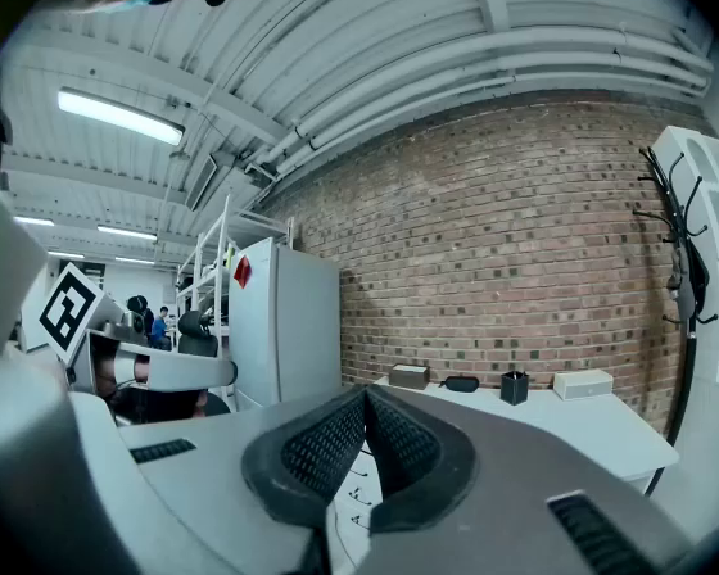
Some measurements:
**Tell me how far into the scene the point at (207, 257) sits, measured from the camera. Answer in meters.**
Approximately 1.98 metres.

**Tell me how far into the scene the point at (469, 185) sits, measured from the camera. Answer in meters.**
Approximately 0.95 metres.

**Tell me how far into the scene the point at (467, 304) sits, measured from the camera. Answer in meters.**
Approximately 0.92 metres.

